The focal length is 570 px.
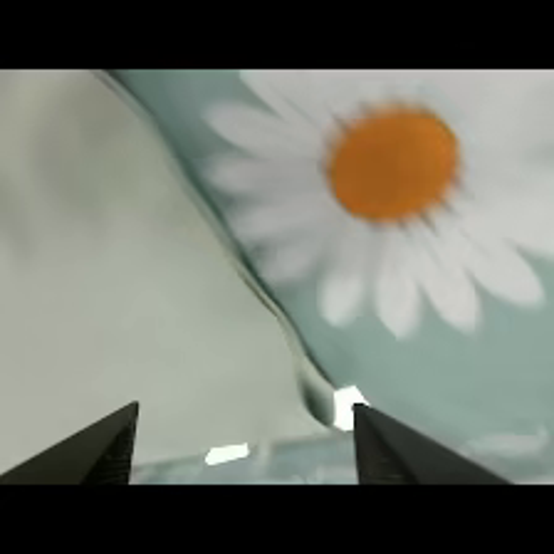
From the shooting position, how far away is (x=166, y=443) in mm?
306

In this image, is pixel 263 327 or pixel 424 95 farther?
pixel 263 327

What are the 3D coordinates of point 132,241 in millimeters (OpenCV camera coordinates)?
(-45, -28, 238)

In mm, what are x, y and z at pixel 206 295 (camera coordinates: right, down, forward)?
(-14, -5, 238)

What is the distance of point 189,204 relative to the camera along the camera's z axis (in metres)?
0.217

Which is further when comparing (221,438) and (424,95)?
(221,438)

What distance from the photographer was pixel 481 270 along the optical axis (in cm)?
18.6

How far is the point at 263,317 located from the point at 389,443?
8.7 cm

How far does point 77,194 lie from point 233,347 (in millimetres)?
93

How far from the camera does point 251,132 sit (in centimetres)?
19.3

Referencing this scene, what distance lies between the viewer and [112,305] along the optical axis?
26.4 cm

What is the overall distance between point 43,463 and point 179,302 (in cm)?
11.5

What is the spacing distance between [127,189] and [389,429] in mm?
134

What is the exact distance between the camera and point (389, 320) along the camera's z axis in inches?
8.29

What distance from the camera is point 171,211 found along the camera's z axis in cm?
22.2

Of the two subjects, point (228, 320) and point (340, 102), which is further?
point (228, 320)

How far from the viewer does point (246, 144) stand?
194 mm

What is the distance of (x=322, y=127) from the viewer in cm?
18.1

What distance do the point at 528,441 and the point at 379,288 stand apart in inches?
3.30

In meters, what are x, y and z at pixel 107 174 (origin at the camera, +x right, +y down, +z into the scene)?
(-0.053, -0.053, 0.225)

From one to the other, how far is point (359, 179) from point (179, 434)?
17.2cm
